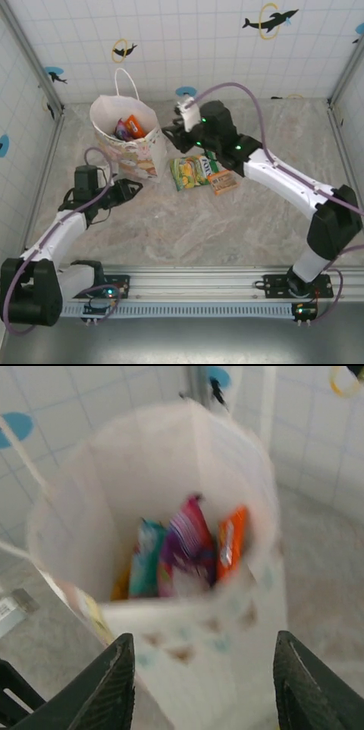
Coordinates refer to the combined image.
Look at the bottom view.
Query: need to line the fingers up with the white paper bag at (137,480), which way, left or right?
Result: left
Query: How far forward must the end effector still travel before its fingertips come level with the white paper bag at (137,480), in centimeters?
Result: 25.9
